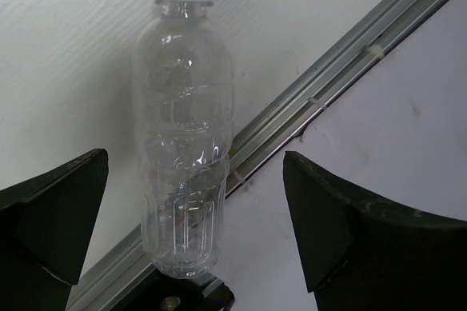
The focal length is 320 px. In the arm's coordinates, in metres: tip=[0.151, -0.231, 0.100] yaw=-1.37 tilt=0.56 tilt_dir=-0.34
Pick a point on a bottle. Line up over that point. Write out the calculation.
Bottle: at (183, 93)
Where the gripper would land: (168, 110)
Offset right in the picture ≈ 0.010 m
Offset up in the picture ≈ 0.012 m
Picture right, in the arm's axes = (cos(yaw), sin(yaw)) = (cos(-1.37), sin(-1.37)) = (0.199, -0.980)
Picture up, in the arm's axes = (-sin(yaw), cos(yaw)) = (0.980, 0.199)
Move = offset right * picture right + offset up * picture up = 0.010 * (0.199, -0.980) + 0.012 * (0.980, 0.199) = (0.014, -0.007) m
Target = tip + move = (0.151, -0.231) + (0.014, -0.007) = (0.165, -0.238) m
Distance to move = sqrt(0.014^2 + (-0.007)^2) = 0.016 m
Lined up before the move (within 0.02 m)? 0.016 < 0.02, so yes
